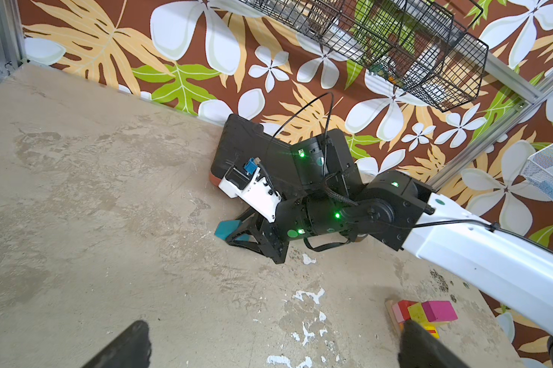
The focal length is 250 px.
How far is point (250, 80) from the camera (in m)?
0.61
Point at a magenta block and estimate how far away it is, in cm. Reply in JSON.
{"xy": [438, 309], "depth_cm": 42.3}
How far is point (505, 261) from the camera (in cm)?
23.2
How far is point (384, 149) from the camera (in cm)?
80.8
